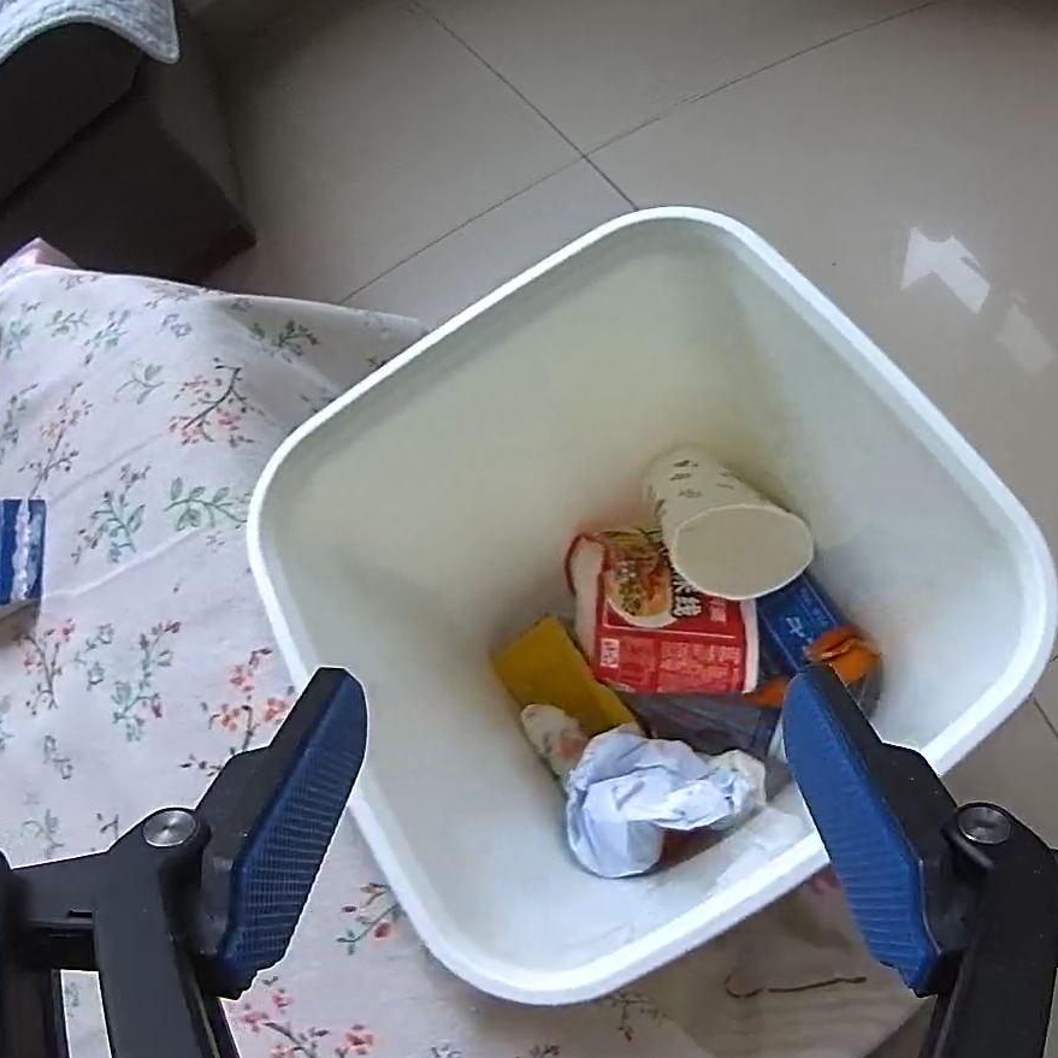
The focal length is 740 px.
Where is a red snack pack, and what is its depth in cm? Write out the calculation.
Position in the image: (648, 632)
Opposite edges: (575, 612), (755, 612)
Size in the image = 755 − 575 = 180 px
Actual size ≈ 9.6 cm
Depth = focal length × actual size / size in the image = 740 × 9.6 / 180 = 39.5 cm
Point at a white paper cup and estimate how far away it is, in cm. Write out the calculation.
Position in the image: (728, 541)
Opposite edges: (645, 479), (788, 582)
Size in the image = √((788 − 645)² + (582 − 479)²) = 176 px
Actual size ≈ 9.5 cm
Depth = focal length × actual size / size in the image = 740 × 9.5 / 176 = 39.9 cm
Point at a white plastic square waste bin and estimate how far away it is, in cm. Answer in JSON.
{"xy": [414, 524], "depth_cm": 32.9}
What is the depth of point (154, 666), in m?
0.254
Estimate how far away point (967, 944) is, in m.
0.055
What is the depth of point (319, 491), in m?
0.280
